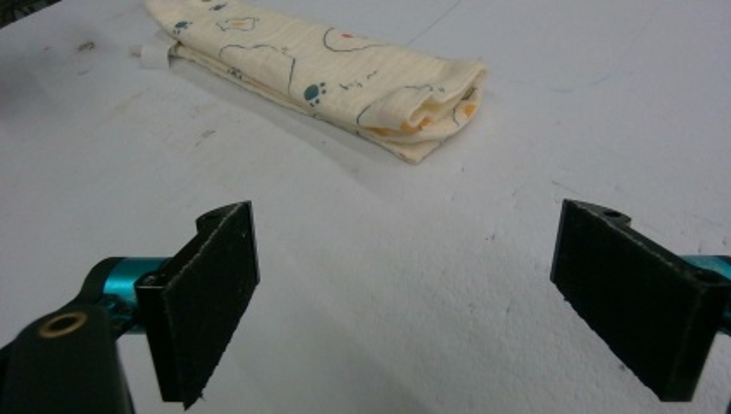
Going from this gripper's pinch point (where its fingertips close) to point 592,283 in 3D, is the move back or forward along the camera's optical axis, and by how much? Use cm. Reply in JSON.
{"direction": "back", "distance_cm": 2.7}

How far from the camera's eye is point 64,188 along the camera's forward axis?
0.236 meters

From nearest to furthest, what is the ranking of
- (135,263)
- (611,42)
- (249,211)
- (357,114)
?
(135,263)
(249,211)
(357,114)
(611,42)

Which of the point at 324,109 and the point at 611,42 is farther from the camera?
the point at 611,42

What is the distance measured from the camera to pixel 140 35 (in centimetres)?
36.4

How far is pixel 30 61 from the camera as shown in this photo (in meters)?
0.370

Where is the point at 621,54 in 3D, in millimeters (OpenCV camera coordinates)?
(155, -92, 225)

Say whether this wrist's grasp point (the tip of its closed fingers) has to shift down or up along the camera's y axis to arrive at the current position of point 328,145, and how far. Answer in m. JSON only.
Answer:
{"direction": "up", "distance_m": 0.042}

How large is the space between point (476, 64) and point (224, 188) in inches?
6.04

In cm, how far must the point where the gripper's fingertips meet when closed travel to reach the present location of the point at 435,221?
6.6

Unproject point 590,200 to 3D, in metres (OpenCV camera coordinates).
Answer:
(0.101, -0.002, 0.167)

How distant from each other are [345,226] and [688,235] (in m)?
0.143

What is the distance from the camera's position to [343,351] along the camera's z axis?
0.144m

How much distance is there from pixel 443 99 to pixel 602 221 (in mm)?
121

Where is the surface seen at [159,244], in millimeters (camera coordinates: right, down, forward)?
(-107, 20, 194)

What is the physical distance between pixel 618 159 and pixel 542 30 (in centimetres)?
12.5

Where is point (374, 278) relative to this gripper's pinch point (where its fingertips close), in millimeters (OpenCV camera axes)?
(-5, 24, 49)

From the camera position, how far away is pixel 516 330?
138mm

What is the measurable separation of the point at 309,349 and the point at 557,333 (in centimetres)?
9.3

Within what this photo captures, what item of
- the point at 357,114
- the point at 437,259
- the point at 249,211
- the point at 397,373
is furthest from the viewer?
the point at 357,114

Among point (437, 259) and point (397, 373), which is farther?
point (437, 259)

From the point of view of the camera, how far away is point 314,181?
0.202 meters

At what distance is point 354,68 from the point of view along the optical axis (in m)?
0.229

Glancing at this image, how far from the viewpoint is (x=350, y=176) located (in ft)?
0.656

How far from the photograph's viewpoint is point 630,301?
0.245ft

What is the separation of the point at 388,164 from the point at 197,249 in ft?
0.451
